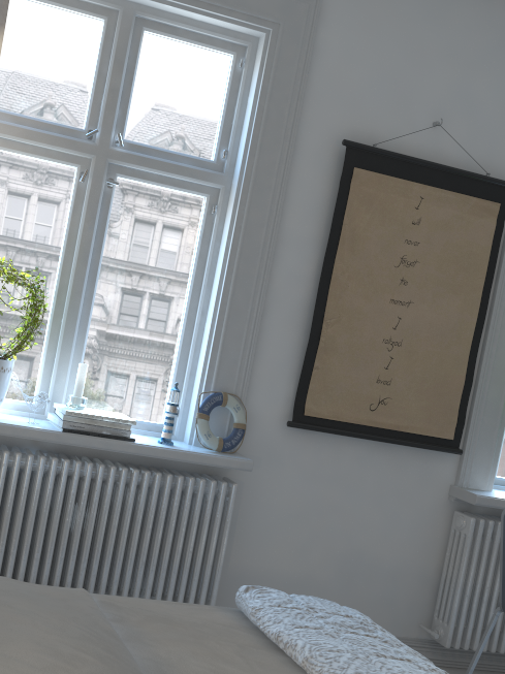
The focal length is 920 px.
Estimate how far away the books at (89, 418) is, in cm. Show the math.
Edges: (54, 411), (134, 423)
True span ≈ 29.6 cm
Span in pixels = √((134 − 54)² + (423 − 411)²) = 81 px
Depth = focal length × true span ÷ span in pixels = 920 × 29.6 ÷ 81 = 336.2 cm
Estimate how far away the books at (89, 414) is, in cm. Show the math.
Edges: (54, 409), (135, 421)
True span ≈ 30.3 cm
Span in pixels = √((135 − 54)² + (421 − 409)²) = 82 px
Depth = focal length × true span ÷ span in pixels = 920 × 30.3 ÷ 82 = 340.0 cm
